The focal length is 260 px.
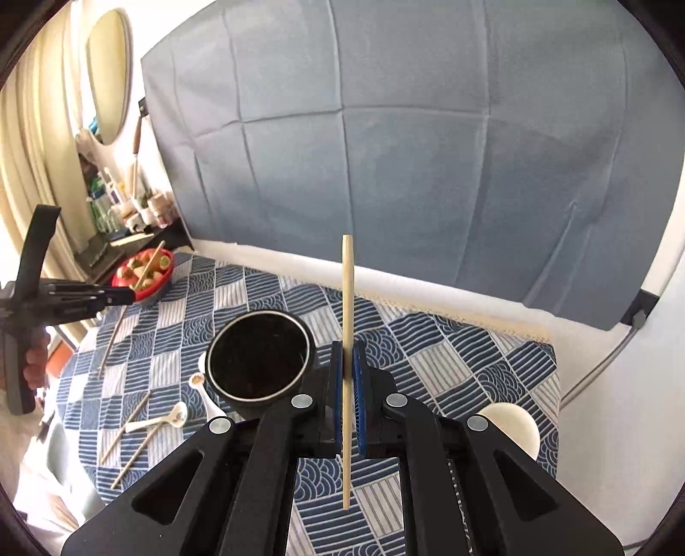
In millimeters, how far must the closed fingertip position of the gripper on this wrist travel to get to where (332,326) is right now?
313

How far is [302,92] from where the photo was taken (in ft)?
1.09

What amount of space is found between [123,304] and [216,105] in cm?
42.5

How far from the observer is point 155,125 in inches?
19.40

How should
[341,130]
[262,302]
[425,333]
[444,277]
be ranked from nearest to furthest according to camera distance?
[341,130]
[425,333]
[444,277]
[262,302]

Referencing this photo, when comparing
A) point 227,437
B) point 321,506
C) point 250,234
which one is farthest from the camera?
point 250,234

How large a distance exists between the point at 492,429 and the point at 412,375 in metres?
0.32

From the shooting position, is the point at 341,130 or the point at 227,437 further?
the point at 341,130

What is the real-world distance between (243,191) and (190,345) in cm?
34.0

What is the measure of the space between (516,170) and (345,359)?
0.35 m

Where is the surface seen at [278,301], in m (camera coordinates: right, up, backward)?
(-0.122, -0.034, -0.495)

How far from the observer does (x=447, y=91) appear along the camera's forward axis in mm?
256

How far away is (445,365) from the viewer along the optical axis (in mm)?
359

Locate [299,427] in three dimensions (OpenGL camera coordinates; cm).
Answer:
(-1.3, -4.4, -7.1)

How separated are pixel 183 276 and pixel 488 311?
0.70 metres

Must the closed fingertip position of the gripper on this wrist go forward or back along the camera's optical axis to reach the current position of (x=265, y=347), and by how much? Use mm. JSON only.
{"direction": "forward", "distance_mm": 142}

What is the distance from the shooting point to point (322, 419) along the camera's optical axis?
75 millimetres

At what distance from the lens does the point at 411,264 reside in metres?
0.47

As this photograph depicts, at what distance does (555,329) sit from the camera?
381mm

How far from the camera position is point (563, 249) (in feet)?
1.01

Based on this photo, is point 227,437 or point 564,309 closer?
point 227,437

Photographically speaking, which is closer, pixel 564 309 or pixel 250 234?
pixel 564 309

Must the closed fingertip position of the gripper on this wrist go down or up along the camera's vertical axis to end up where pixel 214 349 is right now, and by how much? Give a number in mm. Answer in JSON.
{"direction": "down", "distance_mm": 27}

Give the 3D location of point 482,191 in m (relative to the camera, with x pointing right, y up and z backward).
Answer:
(0.204, 0.135, -0.326)

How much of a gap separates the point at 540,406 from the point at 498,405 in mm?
130

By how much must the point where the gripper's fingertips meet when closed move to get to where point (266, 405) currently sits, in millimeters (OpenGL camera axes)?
(-61, -60, -58)

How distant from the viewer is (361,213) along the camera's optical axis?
1.460 ft
